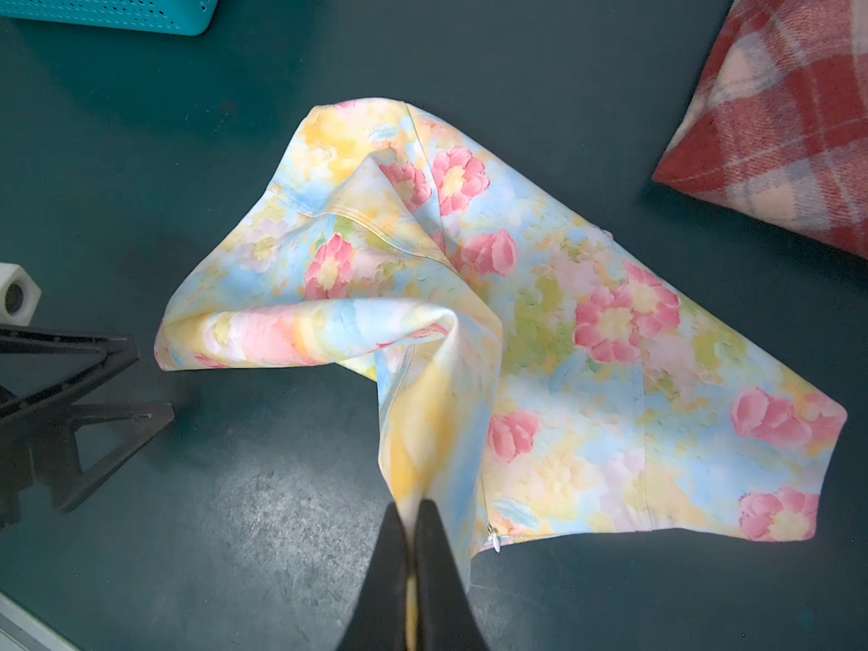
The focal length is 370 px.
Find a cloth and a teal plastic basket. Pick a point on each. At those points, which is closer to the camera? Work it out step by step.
Cloth: at (580, 408), depth ≈ 21.9 cm
Teal plastic basket: at (193, 21), depth ≈ 35.1 cm
Comparison: 21.9 < 35.1
Answer: cloth
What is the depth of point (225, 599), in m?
0.263
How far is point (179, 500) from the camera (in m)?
0.282
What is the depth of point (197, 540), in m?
0.274
